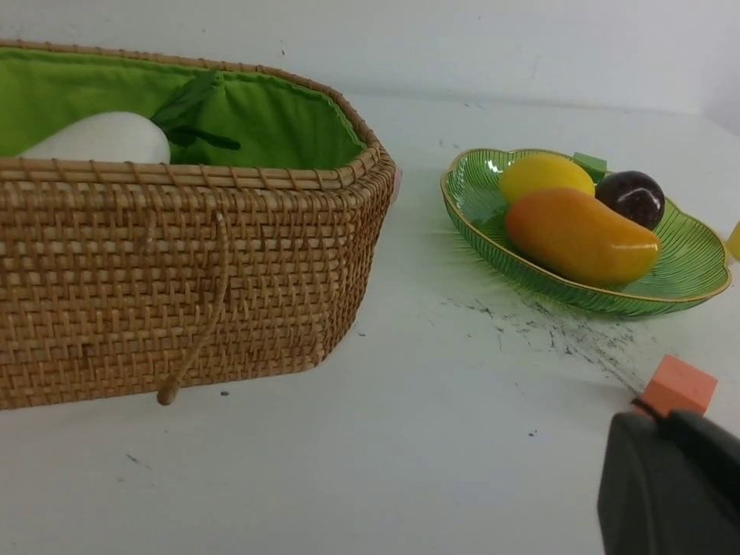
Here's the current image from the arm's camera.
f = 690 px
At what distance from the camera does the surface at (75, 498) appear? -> 30.9 cm
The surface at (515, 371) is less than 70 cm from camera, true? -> yes
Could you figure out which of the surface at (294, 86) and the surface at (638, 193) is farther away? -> the surface at (638, 193)
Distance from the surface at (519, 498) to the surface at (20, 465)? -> 23.9 cm
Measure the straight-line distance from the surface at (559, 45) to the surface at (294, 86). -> 51.3 cm
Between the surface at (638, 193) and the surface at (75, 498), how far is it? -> 47.2 cm
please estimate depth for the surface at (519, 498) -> 35.8 cm
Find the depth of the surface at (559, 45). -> 83.3 cm
